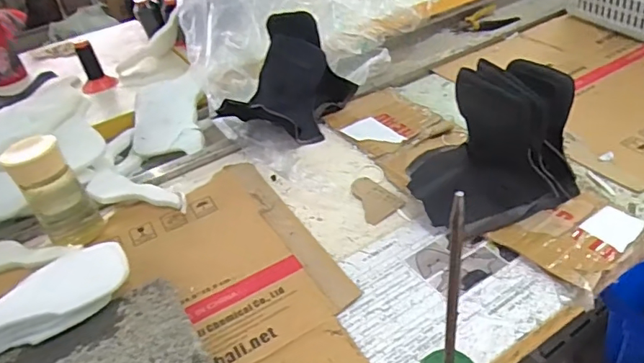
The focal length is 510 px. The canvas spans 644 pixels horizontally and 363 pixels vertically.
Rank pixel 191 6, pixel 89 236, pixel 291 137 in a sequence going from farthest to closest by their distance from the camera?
1. pixel 191 6
2. pixel 291 137
3. pixel 89 236

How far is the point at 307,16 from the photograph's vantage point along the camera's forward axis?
34.53 inches

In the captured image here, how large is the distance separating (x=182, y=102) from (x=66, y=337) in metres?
0.49

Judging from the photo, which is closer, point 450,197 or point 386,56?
point 450,197

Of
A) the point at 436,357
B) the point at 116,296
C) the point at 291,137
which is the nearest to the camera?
the point at 436,357

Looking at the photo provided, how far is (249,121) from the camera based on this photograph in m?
0.93

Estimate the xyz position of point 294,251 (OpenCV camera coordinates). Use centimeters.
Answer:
(-3.4, 9.1, 65.6)

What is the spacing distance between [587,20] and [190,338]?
1.06 metres

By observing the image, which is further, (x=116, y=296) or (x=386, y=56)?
(x=386, y=56)

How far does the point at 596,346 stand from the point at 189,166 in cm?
115.1

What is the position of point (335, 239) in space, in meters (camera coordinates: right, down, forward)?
(0.018, 0.077, 0.668)

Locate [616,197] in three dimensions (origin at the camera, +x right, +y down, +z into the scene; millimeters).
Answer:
(396, 21, 657)

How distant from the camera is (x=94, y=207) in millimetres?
760

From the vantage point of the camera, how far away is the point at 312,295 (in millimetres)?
592

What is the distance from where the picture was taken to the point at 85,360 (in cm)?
53.6

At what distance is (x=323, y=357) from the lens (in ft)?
1.72

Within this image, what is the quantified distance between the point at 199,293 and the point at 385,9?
0.79 metres

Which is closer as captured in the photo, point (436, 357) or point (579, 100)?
point (436, 357)

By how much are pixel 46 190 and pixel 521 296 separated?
608 mm

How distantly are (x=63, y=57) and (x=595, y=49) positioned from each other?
1182mm

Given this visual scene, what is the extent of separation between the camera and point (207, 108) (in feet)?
3.16

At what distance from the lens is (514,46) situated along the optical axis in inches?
41.21

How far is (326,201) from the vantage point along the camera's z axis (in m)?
0.73
